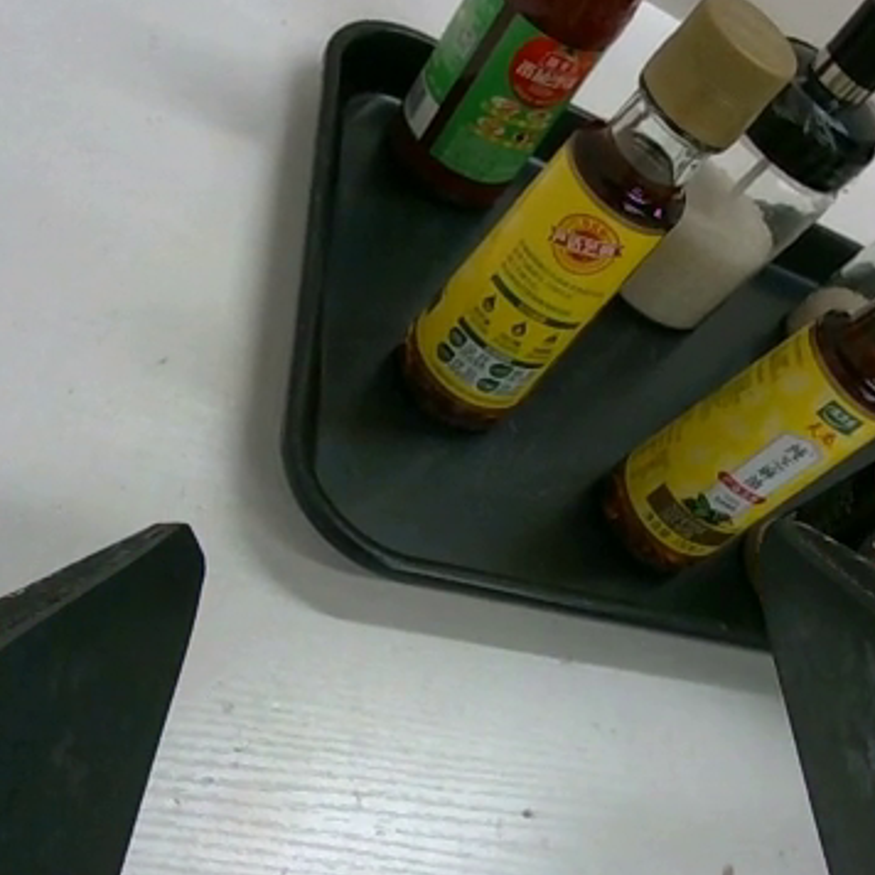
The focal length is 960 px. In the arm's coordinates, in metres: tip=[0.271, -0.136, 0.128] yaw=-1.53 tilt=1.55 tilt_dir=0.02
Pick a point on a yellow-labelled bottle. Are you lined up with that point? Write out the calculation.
Yellow-labelled bottle: at (559, 254)
Spot straight below the gripper: (228, 764)
Gap right in the image ≈ 0.041 m
Gap up in the image ≈ 0.119 m
Image right, in the arm's axes = (cos(yaw), sin(yaw)) = (cos(-1.53), sin(-1.53)) = (0.041, -0.999)
Image up, in the arm's axes = (-sin(yaw), cos(yaw)) = (0.999, 0.041)
Move = gap right × image right + gap up × image up = 0.041 × (0.041, -0.999) + 0.119 × (0.999, 0.041) = (0.121, -0.036) m
Target = tip + move = (0.271, -0.136) + (0.121, -0.036) = (0.392, -0.172) m
Distance to move = √(0.121² + (-0.036)²) = 0.126 m
Lined up (within 0.02 m)? 0.126 ≥ 0.02, so no
